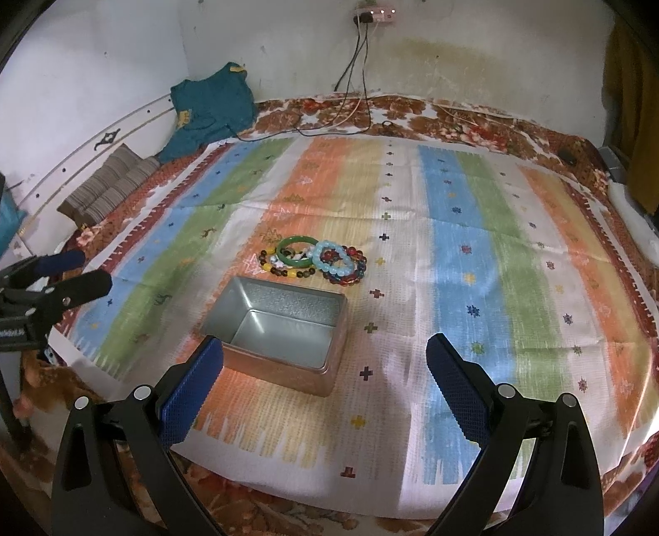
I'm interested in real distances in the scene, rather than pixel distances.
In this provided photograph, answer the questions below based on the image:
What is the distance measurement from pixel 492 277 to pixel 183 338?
0.460 metres

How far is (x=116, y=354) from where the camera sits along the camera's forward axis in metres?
0.271

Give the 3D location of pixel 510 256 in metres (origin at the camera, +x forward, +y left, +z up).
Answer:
(0.365, -0.315, 0.020)

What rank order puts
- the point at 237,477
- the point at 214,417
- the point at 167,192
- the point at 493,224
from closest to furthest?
1. the point at 237,477
2. the point at 214,417
3. the point at 493,224
4. the point at 167,192

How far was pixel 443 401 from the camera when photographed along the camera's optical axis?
0.758 ft

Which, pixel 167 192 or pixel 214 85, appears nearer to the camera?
pixel 167 192

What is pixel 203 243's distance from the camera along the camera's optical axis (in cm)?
43.5

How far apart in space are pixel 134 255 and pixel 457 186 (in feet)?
2.385

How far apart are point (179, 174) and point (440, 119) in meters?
0.936

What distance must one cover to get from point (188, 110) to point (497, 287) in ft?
4.142

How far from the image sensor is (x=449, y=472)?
0.167 m

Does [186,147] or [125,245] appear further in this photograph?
[186,147]

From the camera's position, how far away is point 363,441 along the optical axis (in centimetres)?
20.4

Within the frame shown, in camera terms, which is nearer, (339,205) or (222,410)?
(222,410)

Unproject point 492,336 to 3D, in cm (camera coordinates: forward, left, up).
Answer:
(27.7, -21.3, -8.9)

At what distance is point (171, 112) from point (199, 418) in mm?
1306

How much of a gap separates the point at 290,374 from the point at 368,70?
111.0 cm

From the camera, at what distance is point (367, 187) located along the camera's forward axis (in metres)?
0.517

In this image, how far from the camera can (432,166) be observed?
58.0 cm

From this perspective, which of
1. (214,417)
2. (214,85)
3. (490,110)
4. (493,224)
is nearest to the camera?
(214,417)

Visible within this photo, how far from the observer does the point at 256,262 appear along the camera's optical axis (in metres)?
0.394

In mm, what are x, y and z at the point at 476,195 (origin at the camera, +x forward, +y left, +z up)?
(490, -328, 163)

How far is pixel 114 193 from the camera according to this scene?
1.956 ft
